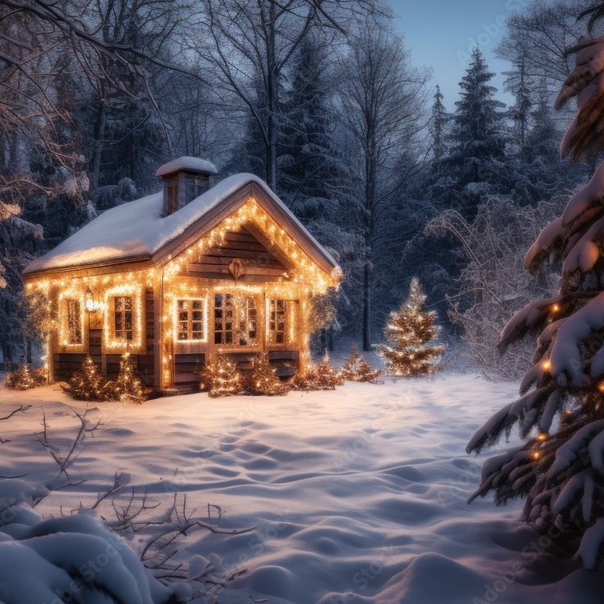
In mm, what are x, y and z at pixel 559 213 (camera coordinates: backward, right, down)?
(-15565, 7025, -2414)

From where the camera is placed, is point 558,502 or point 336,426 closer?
point 558,502

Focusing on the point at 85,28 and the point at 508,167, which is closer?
the point at 85,28

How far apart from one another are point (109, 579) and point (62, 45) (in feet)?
19.2

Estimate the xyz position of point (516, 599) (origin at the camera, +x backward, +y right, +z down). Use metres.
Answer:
(-3.08, 1.18, 1.64)

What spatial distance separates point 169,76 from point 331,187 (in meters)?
9.10

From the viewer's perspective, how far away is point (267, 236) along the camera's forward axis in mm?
15042

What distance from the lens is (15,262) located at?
2111 centimetres

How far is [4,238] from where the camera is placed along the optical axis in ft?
67.1

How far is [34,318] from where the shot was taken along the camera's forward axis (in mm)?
16064

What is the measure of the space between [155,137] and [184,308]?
15.2 metres

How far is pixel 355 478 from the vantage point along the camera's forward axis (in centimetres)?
567

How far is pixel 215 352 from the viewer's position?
14215 millimetres

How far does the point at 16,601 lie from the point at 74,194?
534cm

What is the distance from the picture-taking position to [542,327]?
3.90 m

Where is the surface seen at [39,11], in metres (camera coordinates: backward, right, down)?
(-3.69, -1.76, -1.95)

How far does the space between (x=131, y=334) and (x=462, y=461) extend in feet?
32.8

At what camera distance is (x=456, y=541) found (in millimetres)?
3955

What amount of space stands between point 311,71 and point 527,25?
9.51 metres

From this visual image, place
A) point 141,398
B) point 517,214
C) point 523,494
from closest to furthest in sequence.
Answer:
point 523,494 < point 141,398 < point 517,214

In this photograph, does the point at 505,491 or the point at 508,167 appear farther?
the point at 508,167

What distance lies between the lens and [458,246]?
30513mm

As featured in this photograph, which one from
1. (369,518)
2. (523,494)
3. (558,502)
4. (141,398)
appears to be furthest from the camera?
(141,398)
